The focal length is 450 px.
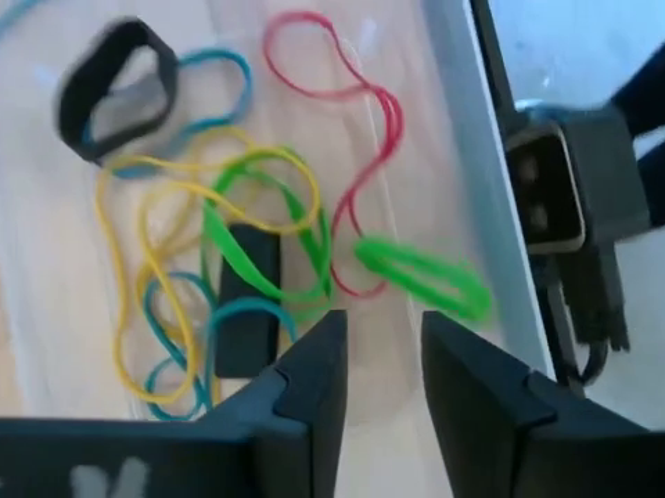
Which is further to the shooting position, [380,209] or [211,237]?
[380,209]

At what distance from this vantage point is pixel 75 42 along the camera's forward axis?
181mm

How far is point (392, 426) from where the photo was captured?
7.21 inches

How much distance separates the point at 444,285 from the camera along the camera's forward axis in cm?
18.9

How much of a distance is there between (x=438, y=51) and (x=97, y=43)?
0.137 m

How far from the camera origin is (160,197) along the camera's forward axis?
0.588 ft

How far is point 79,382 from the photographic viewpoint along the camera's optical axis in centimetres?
17.1

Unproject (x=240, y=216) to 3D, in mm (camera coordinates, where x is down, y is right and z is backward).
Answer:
(-12, -35, -172)

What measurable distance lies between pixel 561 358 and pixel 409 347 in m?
0.063

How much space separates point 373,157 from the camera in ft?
0.625

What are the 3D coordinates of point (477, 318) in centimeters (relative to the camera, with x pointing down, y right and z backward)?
(3.0, 6.1, -19.0)

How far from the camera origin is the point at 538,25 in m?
0.218

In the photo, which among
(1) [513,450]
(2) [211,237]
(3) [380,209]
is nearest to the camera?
(1) [513,450]

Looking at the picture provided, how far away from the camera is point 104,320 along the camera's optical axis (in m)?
0.174

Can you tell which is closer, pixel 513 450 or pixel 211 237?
pixel 513 450

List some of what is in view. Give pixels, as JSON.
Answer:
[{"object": "green band", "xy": [421, 274]}]

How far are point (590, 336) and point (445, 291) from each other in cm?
5.6

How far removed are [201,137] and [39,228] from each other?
73mm
